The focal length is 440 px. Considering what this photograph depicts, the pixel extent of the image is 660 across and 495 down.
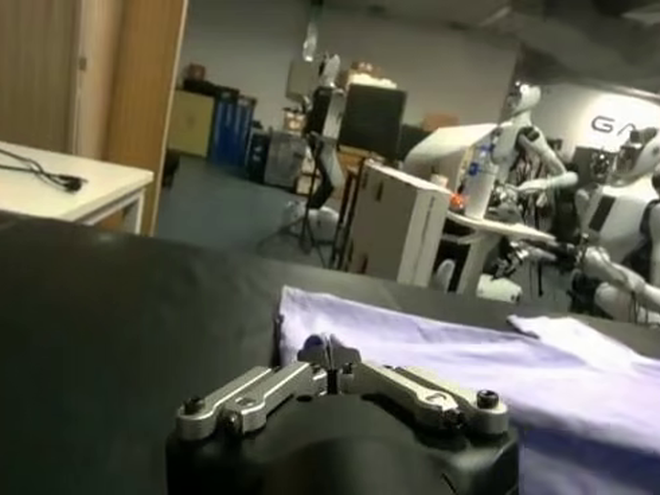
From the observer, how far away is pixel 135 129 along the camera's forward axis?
2.058 meters

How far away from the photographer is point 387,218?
63.34 inches

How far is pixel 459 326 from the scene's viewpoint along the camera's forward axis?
528 mm

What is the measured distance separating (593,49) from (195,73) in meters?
5.457

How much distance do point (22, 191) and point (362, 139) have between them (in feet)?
5.801

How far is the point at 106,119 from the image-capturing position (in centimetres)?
207.8

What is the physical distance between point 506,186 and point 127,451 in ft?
9.373

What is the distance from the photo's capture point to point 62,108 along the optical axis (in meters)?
1.682

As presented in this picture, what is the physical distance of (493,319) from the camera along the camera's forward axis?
62.5 cm

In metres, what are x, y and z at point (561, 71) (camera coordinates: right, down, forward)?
(3.078, -2.336, 5.994)

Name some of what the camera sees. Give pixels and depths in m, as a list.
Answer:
- wall [605, 124]: 5.971 m

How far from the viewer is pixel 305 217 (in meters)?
3.728

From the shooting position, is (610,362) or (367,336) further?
(610,362)

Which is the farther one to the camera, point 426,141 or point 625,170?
point 426,141

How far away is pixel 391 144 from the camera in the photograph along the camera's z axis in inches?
88.46

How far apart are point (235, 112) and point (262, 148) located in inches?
29.90

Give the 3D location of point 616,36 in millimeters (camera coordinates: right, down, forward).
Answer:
(3651, -2683, 5764)

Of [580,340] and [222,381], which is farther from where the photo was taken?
[580,340]
